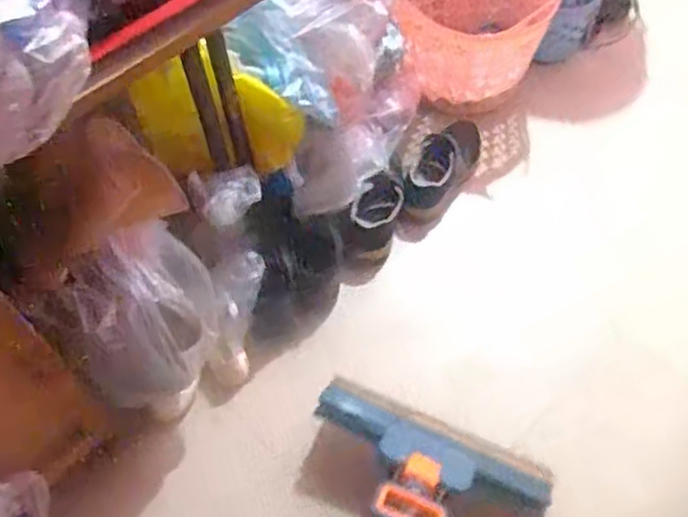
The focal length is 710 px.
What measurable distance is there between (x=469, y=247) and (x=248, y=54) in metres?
0.634

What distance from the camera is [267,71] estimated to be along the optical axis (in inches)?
45.30

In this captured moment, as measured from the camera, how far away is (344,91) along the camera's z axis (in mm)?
1284

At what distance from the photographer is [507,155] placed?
1.564 meters

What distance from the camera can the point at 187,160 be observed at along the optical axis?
125.9 centimetres

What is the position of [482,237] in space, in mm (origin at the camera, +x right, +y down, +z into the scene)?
(297, -46, 1535)

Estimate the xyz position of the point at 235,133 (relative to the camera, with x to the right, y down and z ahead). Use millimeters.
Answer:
(-190, -218, 1223)

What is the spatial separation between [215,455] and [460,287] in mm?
596

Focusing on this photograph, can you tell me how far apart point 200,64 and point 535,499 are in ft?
2.737

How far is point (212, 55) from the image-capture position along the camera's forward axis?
1.053 meters

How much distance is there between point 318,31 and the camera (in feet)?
3.929

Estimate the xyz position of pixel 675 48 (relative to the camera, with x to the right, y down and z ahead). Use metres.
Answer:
(0.817, -0.517, 1.742)

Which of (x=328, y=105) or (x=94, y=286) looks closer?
(x=94, y=286)

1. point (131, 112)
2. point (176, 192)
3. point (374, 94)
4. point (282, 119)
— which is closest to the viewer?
point (131, 112)

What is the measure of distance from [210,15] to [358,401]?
65.7 cm

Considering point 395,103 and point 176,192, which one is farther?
point 395,103

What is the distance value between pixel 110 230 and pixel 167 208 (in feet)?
0.273

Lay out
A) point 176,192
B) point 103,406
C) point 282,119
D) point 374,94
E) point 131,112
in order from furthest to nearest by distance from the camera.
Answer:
1. point 374,94
2. point 282,119
3. point 103,406
4. point 176,192
5. point 131,112

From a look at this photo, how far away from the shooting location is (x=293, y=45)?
120.6 centimetres

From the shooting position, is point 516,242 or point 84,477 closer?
point 84,477

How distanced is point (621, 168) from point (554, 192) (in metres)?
0.158

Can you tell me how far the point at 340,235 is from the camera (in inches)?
54.56

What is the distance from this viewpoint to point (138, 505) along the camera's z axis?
1.171 meters
